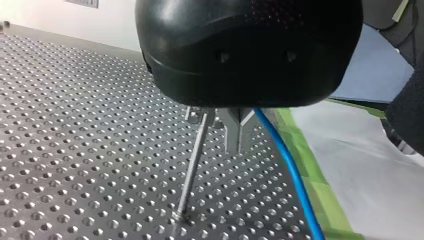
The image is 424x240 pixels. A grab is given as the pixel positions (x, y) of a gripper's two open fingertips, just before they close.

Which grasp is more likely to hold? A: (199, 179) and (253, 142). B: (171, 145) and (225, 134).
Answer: B

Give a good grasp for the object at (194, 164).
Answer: [[194, 133], [213, 153]]

